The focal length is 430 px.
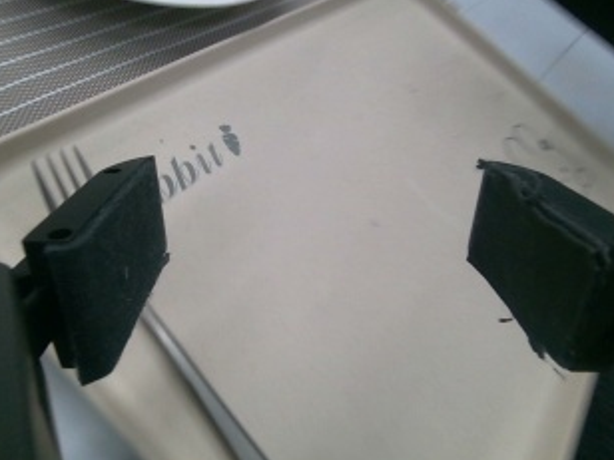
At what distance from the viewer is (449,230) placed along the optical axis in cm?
25.4

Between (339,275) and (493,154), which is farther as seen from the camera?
(493,154)

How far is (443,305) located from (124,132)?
181 mm

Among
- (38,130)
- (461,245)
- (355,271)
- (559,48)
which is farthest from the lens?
(559,48)

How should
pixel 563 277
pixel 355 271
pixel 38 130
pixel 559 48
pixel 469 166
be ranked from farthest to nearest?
1. pixel 559 48
2. pixel 469 166
3. pixel 355 271
4. pixel 38 130
5. pixel 563 277

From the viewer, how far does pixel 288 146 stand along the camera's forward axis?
0.778 feet

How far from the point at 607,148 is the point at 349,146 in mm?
236

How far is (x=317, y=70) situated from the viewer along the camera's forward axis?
0.905ft

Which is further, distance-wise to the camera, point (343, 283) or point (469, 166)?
point (469, 166)

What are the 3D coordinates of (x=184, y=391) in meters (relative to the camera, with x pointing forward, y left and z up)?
(0.160, 0.046, -0.061)

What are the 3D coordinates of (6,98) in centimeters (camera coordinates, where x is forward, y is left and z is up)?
(18.9, 13.7, 6.0)

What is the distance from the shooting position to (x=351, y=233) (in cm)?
22.6

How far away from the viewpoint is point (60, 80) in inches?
8.06

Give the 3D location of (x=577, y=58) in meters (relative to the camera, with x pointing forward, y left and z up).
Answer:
(0.444, -0.272, 0.173)

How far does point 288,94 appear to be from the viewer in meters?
0.256

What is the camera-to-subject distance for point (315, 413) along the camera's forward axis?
0.176 m

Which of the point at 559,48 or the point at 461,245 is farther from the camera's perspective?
the point at 559,48

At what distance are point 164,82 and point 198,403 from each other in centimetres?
15.7

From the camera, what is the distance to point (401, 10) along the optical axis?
0.350 metres

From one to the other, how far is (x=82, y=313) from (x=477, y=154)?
0.281 m

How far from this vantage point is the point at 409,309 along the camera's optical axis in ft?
0.713

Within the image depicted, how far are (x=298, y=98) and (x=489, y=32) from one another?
24.2 centimetres

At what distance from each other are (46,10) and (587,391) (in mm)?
347
